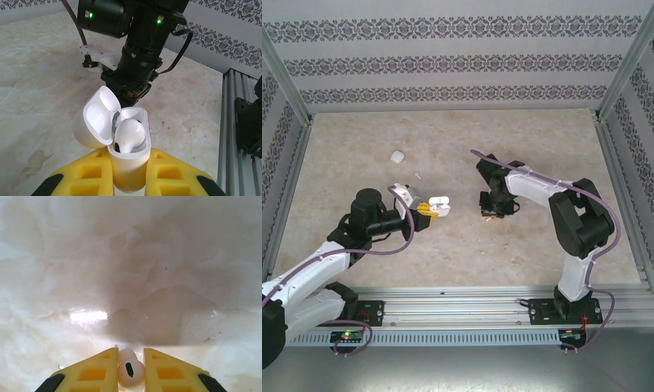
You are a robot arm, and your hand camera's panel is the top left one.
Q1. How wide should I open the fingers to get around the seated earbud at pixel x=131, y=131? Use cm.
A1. ~1.5 cm

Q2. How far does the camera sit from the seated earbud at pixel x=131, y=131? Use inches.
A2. ~3.0 in

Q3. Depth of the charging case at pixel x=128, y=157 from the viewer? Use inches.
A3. ~2.8 in

